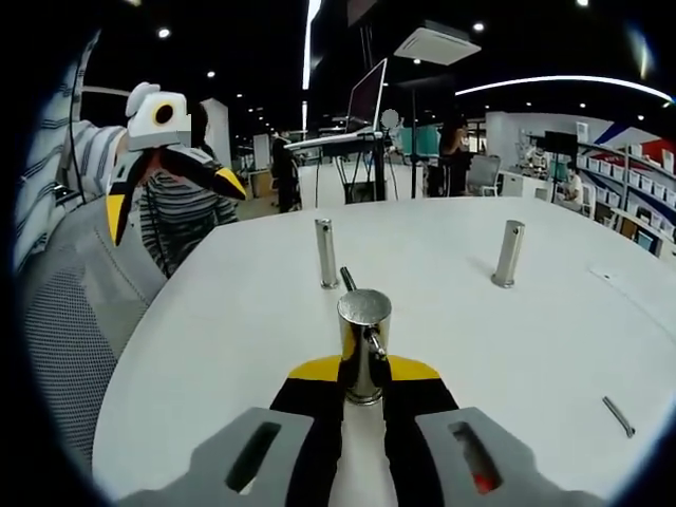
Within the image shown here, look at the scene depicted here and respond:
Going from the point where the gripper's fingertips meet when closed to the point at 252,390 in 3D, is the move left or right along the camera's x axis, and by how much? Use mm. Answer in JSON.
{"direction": "left", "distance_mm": 64}

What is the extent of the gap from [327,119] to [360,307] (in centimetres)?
576.1

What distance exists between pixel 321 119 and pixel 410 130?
13.215ft

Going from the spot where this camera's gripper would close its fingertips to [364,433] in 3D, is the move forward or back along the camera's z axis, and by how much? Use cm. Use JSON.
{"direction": "back", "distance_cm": 4.0}

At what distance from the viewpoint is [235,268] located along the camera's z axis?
0.837ft

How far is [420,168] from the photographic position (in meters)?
1.965

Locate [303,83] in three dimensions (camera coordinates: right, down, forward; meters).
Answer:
(-1.010, -3.572, 3.465)

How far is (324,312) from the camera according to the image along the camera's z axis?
6.98 inches

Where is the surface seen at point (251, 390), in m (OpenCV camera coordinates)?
(-0.061, 0.079, 0.108)

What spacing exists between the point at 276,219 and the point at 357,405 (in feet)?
1.373

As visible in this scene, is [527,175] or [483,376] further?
[527,175]

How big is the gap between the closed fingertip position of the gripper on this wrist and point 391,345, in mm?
27

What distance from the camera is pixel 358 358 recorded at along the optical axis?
0.091 metres

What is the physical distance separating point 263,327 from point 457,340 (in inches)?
5.74

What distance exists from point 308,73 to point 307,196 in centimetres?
306.2

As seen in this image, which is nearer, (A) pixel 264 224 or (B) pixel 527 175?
(A) pixel 264 224

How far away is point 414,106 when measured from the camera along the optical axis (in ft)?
4.842

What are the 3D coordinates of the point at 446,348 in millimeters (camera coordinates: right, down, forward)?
(63, 60, 134)

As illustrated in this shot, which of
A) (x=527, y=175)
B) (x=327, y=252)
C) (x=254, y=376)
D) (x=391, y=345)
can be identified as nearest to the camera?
(x=254, y=376)

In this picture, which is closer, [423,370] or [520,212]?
[423,370]

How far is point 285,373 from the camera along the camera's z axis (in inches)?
4.81

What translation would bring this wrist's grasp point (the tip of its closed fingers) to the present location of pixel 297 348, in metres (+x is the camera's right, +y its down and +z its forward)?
(-0.042, 0.000, 0.017)

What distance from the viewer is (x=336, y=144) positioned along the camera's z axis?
54.1 centimetres

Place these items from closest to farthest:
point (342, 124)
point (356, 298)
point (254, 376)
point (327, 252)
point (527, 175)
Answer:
point (356, 298) → point (254, 376) → point (327, 252) → point (527, 175) → point (342, 124)

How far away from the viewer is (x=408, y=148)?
1.694 metres

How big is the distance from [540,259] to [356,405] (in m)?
0.301

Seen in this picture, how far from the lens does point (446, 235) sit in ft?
1.054
